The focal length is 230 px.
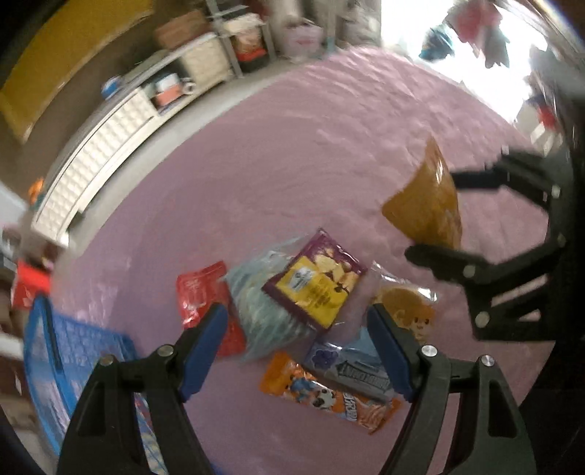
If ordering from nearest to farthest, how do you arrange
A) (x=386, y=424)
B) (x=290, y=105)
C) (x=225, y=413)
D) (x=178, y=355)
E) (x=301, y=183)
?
1. (x=178, y=355)
2. (x=386, y=424)
3. (x=225, y=413)
4. (x=301, y=183)
5. (x=290, y=105)

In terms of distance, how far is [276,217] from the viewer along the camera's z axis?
0.212 metres

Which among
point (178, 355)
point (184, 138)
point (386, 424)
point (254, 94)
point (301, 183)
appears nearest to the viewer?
point (178, 355)

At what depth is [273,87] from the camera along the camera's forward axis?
304 mm

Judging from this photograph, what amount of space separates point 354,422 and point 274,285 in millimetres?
132

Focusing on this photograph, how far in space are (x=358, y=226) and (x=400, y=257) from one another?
0.047 meters

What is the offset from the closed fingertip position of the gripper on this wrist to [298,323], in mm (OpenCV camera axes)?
(2, 19, 16)

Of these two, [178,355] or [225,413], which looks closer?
[178,355]

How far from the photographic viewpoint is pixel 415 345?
0.068m

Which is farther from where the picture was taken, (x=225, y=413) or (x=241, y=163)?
(x=241, y=163)

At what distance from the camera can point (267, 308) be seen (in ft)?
0.485

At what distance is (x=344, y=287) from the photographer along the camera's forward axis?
0.521 ft

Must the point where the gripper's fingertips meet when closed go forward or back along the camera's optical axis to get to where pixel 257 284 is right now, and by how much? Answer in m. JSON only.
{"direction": "forward", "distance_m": 0.023}

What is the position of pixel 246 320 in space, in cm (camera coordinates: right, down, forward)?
(-3.5, 5.4, 15.2)

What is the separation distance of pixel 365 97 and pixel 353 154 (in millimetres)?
124

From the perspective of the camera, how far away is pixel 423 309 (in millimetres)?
134

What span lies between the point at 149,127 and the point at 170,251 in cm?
129.0

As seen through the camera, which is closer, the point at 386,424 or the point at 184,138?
the point at 386,424

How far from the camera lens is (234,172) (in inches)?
9.62

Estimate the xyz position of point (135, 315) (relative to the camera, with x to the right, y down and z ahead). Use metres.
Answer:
(-0.184, 0.081, 0.199)

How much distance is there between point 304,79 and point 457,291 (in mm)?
372

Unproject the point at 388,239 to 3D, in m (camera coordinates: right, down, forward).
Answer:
(0.081, -0.005, 0.185)

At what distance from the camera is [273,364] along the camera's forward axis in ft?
0.487

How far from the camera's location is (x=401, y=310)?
138 mm

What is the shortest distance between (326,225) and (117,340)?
259 mm

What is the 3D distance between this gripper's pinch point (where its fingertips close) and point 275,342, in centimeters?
4.2

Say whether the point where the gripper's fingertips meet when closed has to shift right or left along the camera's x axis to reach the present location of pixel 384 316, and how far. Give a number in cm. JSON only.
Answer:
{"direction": "right", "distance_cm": 3.9}
